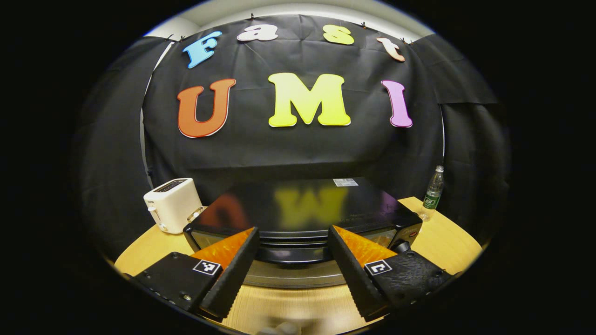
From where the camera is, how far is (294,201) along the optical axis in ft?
0.704

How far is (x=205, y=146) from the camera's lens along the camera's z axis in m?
0.505

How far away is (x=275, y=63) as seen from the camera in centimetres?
46.0

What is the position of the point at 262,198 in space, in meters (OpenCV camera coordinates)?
(-0.054, 0.049, 0.230)

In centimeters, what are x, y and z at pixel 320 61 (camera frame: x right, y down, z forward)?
(10.7, -54.7, 46.9)

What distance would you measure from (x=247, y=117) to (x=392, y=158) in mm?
642

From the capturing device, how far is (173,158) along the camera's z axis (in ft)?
1.644

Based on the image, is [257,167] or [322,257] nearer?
[322,257]

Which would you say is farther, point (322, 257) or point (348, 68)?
point (348, 68)

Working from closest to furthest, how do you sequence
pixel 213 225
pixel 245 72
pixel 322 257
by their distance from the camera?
pixel 322 257
pixel 213 225
pixel 245 72

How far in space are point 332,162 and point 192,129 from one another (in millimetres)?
598

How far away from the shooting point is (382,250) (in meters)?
0.082

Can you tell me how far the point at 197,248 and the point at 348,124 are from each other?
61.1 centimetres

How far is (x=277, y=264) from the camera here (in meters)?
0.120

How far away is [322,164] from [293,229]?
42.4 cm

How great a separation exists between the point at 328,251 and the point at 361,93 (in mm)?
659

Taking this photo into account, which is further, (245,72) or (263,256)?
(245,72)

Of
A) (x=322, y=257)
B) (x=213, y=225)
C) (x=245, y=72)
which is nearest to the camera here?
(x=322, y=257)

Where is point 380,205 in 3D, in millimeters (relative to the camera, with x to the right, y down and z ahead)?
(119, 54, 179)

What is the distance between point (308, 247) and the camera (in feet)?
0.447

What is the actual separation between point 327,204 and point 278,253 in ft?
0.339

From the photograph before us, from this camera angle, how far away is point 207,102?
1.554 feet

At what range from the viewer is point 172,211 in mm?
294
